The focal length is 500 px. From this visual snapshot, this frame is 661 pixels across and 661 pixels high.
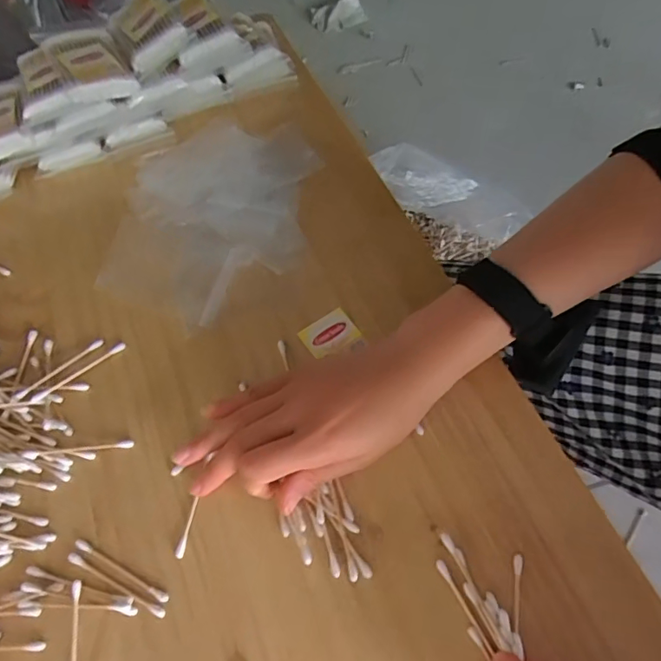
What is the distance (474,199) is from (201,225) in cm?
70.8

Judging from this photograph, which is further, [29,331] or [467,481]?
[29,331]

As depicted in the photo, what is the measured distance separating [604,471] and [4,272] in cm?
52.9

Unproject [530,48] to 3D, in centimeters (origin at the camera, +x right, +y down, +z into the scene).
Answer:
(57.5, -81.3, 143.8)

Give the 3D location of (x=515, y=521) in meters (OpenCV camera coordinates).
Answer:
(0.115, 0.119, 0.311)

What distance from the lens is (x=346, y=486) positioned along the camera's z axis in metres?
0.322

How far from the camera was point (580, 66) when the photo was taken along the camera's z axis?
1490 millimetres

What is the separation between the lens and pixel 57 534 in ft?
1.046

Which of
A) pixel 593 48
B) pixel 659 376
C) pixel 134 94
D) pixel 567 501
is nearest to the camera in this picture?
pixel 567 501

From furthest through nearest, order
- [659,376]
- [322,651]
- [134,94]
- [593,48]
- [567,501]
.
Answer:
[593,48] > [134,94] > [659,376] > [567,501] > [322,651]

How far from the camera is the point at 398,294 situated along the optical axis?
1.280 ft

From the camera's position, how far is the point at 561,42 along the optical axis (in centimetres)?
140.7

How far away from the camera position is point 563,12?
1272 millimetres

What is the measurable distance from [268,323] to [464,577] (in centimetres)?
21.4

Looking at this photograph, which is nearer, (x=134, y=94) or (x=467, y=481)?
(x=467, y=481)

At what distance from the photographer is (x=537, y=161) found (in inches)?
62.12

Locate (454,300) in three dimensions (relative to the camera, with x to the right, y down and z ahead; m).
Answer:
(0.078, -0.019, 0.316)

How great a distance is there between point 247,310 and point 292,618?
0.689 ft

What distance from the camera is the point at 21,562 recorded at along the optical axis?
1.025ft

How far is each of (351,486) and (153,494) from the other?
0.131 metres

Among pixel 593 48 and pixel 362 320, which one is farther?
pixel 593 48

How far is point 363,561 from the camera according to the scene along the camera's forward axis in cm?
30.1

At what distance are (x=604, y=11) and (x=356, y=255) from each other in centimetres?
130.8
